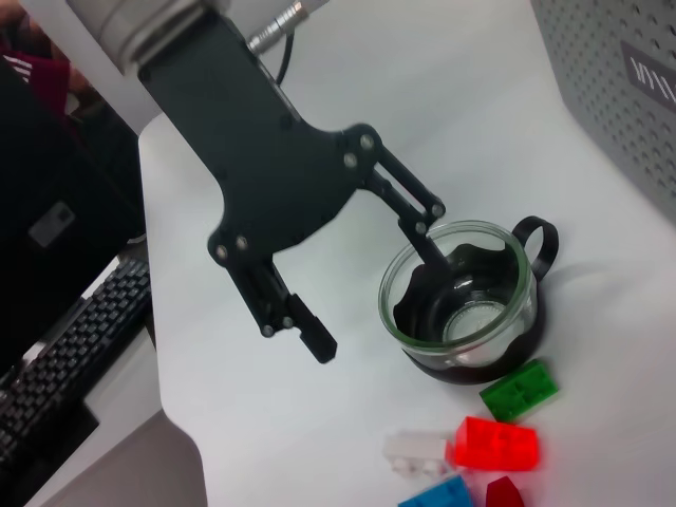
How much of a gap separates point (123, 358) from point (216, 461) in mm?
486

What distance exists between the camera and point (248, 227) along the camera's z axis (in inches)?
9.60

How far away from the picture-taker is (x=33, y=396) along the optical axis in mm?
803

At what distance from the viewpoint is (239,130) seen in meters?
0.227

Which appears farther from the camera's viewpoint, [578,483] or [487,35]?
[487,35]

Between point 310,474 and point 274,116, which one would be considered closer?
point 274,116

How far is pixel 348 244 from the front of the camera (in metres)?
0.428

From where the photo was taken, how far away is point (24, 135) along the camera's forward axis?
661 millimetres

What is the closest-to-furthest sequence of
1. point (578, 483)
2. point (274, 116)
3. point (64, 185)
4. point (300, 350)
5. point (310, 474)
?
point (274, 116)
point (578, 483)
point (310, 474)
point (300, 350)
point (64, 185)

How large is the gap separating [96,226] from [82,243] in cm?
2.5

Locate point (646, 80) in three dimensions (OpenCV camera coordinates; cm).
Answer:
(11.8, -6.9, 25.3)

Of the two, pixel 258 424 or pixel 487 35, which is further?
pixel 487 35

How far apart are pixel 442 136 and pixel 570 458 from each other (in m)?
0.245

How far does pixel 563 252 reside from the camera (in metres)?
0.343

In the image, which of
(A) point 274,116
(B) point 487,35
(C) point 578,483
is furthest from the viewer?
(B) point 487,35

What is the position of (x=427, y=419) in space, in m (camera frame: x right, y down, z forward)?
(0.041, 0.081, 0.320)

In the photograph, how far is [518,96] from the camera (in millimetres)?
437

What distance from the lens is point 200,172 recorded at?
0.580 m

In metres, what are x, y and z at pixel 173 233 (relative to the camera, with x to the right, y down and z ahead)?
(-0.143, -0.019, 0.537)

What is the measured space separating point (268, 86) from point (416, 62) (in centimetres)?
33.0

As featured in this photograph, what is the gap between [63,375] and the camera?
0.801 meters

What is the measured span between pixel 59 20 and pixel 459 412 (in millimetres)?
584

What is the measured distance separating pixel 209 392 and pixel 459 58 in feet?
1.015
